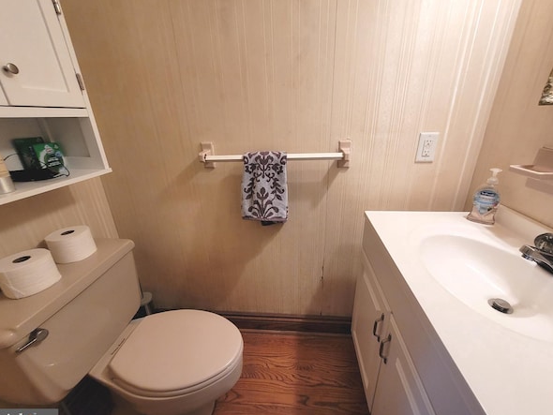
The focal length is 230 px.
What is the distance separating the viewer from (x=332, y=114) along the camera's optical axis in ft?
3.27

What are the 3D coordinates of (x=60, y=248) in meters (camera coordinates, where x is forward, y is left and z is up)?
(0.89, 0.78, -0.15)

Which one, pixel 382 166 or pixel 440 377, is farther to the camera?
pixel 382 166

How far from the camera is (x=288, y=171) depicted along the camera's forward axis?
3.62 ft

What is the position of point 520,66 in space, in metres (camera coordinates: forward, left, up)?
(0.80, -0.86, 0.49)

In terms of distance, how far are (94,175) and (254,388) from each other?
1.20m

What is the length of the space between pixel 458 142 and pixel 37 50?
61.0 inches

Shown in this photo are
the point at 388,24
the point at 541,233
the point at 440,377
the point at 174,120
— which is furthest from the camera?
the point at 174,120

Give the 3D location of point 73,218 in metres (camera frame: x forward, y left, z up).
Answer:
(1.09, 0.91, -0.05)

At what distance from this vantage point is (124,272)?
1.03 m

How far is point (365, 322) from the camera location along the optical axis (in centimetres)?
99

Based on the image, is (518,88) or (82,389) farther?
(82,389)

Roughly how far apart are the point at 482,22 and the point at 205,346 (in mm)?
1587

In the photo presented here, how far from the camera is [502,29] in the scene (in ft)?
2.73

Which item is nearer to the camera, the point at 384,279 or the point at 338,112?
the point at 384,279

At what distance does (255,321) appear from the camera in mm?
1433

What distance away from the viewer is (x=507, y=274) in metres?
0.68

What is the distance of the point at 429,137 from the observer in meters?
0.98

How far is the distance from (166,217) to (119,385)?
71cm

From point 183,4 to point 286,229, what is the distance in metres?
1.04

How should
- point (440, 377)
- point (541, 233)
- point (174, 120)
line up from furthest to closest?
1. point (174, 120)
2. point (541, 233)
3. point (440, 377)

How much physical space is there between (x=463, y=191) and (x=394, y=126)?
0.46m

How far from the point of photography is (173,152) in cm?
114
